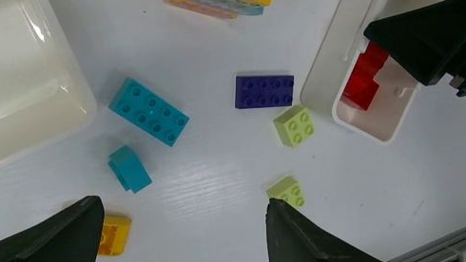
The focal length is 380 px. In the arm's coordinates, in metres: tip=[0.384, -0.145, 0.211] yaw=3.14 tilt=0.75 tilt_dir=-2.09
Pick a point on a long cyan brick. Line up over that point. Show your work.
Long cyan brick: pixel (148, 111)
Spot straight below the gripper: (93, 132)
Offset right in the picture ≈ 0.044 m
Offset up in the picture ≈ 0.019 m
Picture right, in the arm's axes = (cos(yaw), sin(yaw)) = (cos(3.14), sin(3.14)) = (-1.000, 0.002)
Picture up, in the arm's axes = (-sin(yaw), cos(yaw)) = (-0.002, -1.000)
Move = offset right * picture right + offset up * picture up = 0.044 * (-1.000, 0.002) + 0.019 * (-0.002, -1.000) = (-0.044, -0.019) m
New position = tip + move = (0.384, -0.145) + (-0.044, -0.019) = (0.340, -0.164) m
Length of the move = sqrt((-0.044)^2 + (-0.019)^2) = 0.048 m
Lined up to begin with (within 0.02 m)? 0.048 >= 0.02, so no
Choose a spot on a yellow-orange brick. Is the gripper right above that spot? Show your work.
Yellow-orange brick: pixel (113, 234)
Spot straight below the gripper: (93, 132)
Offset right in the picture ≈ 0.010 m
Offset up in the picture ≈ -0.091 m
Picture right, in the arm's axes = (cos(yaw), sin(yaw)) = (cos(3.14), sin(3.14)) = (-1.000, 0.002)
Picture up, in the arm's axes = (-sin(yaw), cos(yaw)) = (-0.002, -1.000)
Move = offset right * picture right + offset up * picture up = 0.010 * (-1.000, 0.002) + (-0.091) * (-0.002, -1.000) = (-0.010, 0.091) m
New position = tip + move = (0.384, -0.145) + (-0.010, 0.091) = (0.374, -0.054) m
Length of the move = sqrt((-0.010)^2 + 0.091^2) = 0.092 m
Lined up (within 0.02 m)? 0.092 >= 0.02, so no
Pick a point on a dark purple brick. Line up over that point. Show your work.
Dark purple brick: pixel (263, 90)
Spot straight below the gripper: (93, 132)
Offset right in the picture ≈ 0.166 m
Offset up in the picture ≈ 0.034 m
Picture right, in the arm's axes = (cos(yaw), sin(yaw)) = (cos(3.14), sin(3.14)) = (-1.000, 0.002)
Picture up, in the arm's axes = (-sin(yaw), cos(yaw)) = (-0.002, -1.000)
Move = offset right * picture right + offset up * picture up = 0.166 * (-1.000, 0.002) + 0.034 * (-0.002, -1.000) = (-0.166, -0.034) m
New position = tip + move = (0.384, -0.145) + (-0.166, -0.034) = (0.218, -0.179) m
Length of the move = sqrt((-0.166)^2 + (-0.034)^2) = 0.169 m
Lined up to begin with (within 0.02 m)? 0.169 >= 0.02, so no
